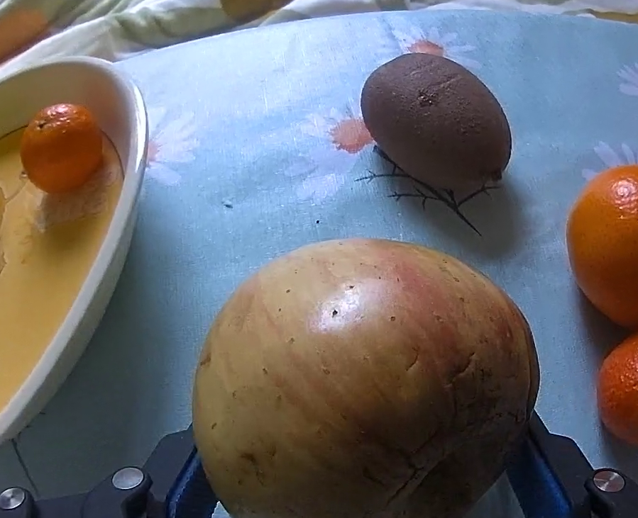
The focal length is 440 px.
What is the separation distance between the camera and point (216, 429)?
0.215ft

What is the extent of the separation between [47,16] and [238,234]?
0.763 m

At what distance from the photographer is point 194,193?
0.169 meters

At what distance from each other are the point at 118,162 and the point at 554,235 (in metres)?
0.176

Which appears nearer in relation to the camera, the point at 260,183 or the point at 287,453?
the point at 287,453

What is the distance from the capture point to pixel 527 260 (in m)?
0.143

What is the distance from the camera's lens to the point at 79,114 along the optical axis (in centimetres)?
15.3

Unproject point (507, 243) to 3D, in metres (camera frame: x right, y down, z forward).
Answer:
(0.067, -0.006, 0.147)

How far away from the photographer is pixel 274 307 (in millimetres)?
68

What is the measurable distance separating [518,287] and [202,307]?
0.107 metres

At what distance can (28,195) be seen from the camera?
0.560 feet

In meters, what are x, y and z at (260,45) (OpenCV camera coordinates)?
(-0.034, -0.117, 0.219)

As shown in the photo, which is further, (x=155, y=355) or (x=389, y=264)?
(x=155, y=355)

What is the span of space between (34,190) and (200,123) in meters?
0.086

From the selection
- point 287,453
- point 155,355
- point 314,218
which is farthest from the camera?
point 314,218

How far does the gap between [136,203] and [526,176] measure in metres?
0.145

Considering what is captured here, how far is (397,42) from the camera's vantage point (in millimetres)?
213

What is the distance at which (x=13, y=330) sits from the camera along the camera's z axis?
5.38 inches

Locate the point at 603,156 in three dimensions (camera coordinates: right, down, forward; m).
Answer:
(0.128, -0.049, 0.166)

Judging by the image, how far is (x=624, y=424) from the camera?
0.307 ft

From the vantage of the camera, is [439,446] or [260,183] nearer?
[439,446]

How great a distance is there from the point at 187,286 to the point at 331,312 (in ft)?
0.320

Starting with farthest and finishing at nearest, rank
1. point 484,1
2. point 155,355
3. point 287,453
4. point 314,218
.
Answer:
point 484,1 → point 314,218 → point 155,355 → point 287,453
